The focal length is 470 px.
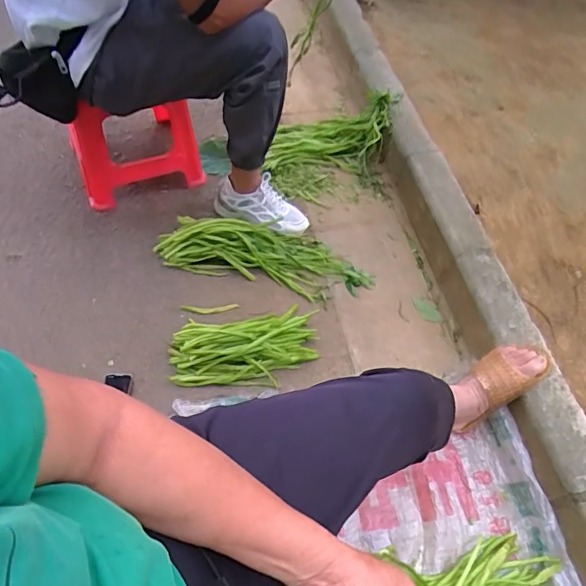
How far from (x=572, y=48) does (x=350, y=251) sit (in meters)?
1.095

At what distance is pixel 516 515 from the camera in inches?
32.18

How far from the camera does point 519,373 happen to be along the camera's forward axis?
80.7 centimetres

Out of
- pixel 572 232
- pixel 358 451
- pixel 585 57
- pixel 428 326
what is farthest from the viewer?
pixel 585 57

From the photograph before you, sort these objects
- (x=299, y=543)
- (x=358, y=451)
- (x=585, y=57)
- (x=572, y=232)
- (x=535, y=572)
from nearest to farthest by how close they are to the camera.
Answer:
1. (x=299, y=543)
2. (x=358, y=451)
3. (x=535, y=572)
4. (x=572, y=232)
5. (x=585, y=57)

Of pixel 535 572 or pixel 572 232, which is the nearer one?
pixel 535 572

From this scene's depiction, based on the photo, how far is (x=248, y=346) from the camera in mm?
861

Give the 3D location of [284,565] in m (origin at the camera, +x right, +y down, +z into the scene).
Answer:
(-0.007, 0.214, 0.357)

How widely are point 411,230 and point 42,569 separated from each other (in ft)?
3.416

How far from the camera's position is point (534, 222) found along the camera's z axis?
1147 millimetres

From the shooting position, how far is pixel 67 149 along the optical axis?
114.4cm

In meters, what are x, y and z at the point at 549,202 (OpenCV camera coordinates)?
(0.622, -0.219, 1.178)

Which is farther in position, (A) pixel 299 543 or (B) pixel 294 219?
(B) pixel 294 219

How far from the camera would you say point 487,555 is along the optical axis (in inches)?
29.99

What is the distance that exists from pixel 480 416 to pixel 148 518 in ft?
2.247

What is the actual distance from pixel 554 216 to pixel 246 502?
109.4 centimetres

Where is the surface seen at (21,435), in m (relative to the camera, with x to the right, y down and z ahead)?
(-0.145, 0.076, 0.239)

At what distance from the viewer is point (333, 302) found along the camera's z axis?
101.1 cm

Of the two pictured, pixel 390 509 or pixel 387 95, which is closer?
pixel 390 509

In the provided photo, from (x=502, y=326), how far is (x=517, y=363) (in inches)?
3.65

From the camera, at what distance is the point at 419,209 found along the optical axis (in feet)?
3.559

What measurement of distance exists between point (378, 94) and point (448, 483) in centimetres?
90.4

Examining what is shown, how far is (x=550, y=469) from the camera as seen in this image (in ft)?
2.580
